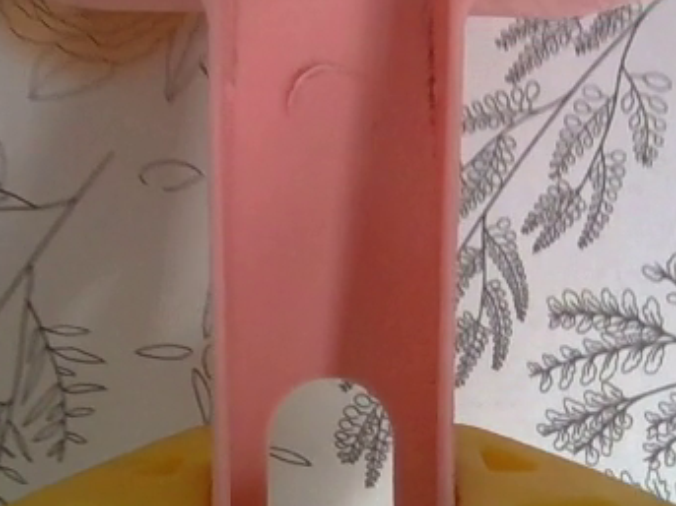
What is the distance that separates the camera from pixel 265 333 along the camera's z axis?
78 mm

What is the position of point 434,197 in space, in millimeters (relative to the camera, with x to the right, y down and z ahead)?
(10, -6, 79)

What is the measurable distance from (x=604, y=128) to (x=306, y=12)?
0.075 meters

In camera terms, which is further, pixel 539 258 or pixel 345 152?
pixel 539 258

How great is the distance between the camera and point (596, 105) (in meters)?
0.134

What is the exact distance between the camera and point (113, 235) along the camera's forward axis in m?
0.134

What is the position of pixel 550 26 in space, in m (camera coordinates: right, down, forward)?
(0.038, -0.040, 0.135)

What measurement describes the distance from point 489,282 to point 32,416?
8.2cm

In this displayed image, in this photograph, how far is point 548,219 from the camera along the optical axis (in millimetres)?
134

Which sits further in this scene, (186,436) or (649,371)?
(649,371)

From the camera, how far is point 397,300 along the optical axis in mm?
79

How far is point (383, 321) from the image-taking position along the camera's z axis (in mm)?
79

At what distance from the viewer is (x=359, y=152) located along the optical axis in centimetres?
7.9

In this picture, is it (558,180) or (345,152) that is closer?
(345,152)

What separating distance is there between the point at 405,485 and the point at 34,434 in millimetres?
81

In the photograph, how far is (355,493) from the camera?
0.436 feet

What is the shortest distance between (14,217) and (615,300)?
0.347 feet

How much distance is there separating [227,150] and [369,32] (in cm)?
1.9

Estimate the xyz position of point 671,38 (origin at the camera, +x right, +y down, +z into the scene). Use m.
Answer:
(0.059, -0.038, 0.135)

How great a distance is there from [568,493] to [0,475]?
10.0cm

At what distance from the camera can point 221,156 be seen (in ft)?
0.243
